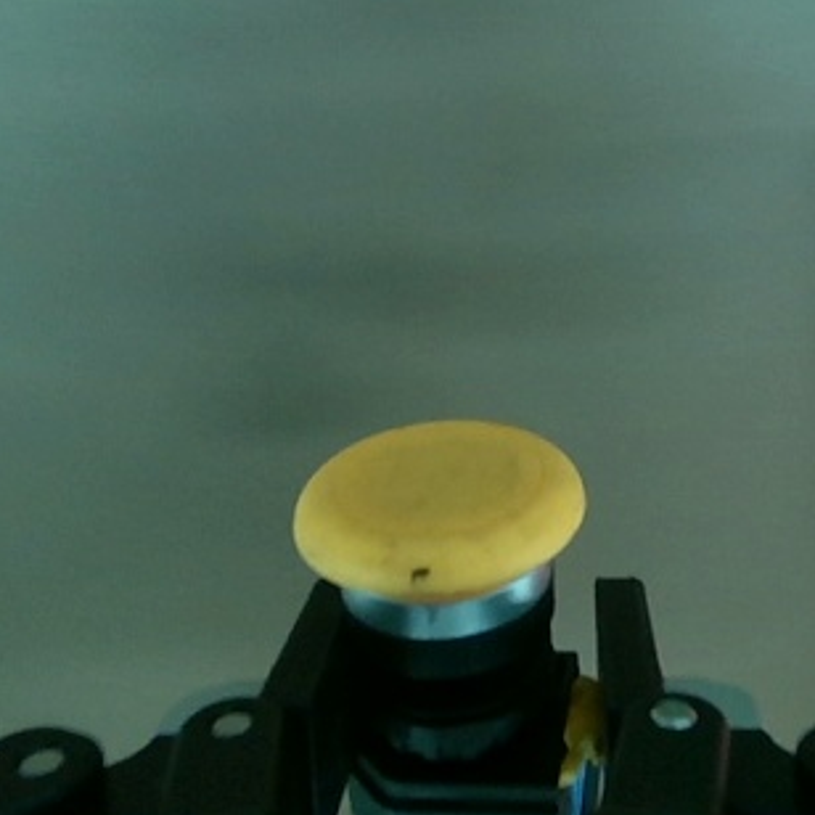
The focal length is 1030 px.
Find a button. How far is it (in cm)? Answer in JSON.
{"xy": [440, 519], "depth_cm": 13.9}
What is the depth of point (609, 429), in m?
0.388
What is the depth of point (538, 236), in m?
0.368
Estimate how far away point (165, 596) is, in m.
0.430
